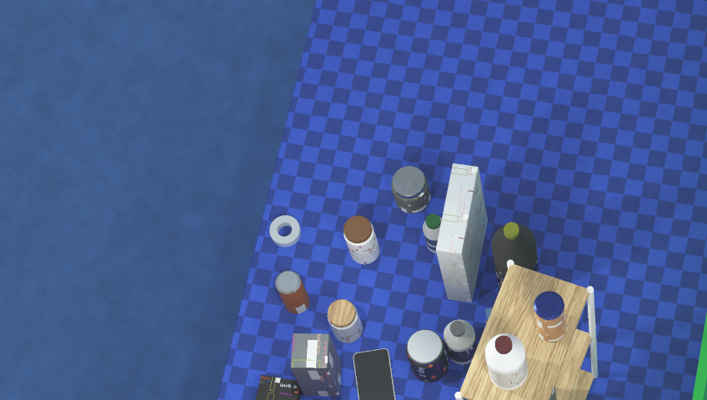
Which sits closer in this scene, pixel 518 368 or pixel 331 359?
pixel 518 368

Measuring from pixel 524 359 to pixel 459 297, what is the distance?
697 millimetres

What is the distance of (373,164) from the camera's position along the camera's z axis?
4.46 metres

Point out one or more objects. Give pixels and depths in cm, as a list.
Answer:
- jar (410, 189): 431.7 cm

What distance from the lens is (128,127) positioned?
18.004 ft

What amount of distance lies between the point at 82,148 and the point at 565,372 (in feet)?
6.42

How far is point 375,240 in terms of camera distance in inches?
169.46

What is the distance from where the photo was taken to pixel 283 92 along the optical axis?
5469mm

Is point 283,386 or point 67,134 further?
point 67,134

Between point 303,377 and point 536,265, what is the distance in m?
0.52

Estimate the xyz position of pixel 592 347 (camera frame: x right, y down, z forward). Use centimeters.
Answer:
(46.6, 28.7, 402.5)

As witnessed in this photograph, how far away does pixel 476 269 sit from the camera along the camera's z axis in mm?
4302

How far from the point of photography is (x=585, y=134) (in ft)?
14.50

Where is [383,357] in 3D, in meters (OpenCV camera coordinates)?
(0.061, 0.327, 4.279)

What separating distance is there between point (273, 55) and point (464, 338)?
5.161ft

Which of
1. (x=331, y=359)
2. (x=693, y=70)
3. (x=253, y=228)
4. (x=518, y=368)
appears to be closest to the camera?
(x=518, y=368)

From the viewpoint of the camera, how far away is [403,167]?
14.233 feet

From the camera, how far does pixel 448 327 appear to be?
4.18 metres
